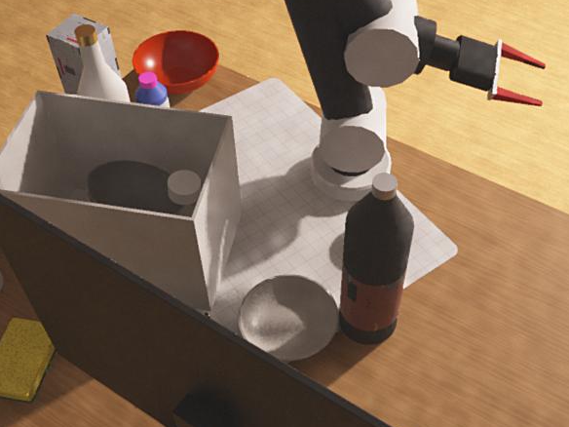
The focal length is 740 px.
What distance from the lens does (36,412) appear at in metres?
1.030

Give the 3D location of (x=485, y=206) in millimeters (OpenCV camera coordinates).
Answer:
(345, -13, 1247)

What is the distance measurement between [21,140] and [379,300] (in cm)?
56.6

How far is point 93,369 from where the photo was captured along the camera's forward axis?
90.6 cm

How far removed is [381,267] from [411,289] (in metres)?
0.232

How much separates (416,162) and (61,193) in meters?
0.614

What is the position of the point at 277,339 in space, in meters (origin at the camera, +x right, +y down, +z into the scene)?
(-0.011, 0.187, 1.087)

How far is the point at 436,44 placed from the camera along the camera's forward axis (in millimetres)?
1070

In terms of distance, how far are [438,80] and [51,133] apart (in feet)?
6.226

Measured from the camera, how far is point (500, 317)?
1107 mm

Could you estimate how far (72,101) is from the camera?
1.122 m

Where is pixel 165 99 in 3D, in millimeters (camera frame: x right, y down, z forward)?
(-213, -203, 1328)

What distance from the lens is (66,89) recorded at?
1.283 m

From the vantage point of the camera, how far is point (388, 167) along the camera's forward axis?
49.67 inches

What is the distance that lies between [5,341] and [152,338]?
47.5 centimetres

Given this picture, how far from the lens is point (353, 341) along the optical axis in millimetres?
1087

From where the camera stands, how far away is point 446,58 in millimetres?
1074

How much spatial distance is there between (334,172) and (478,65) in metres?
0.306
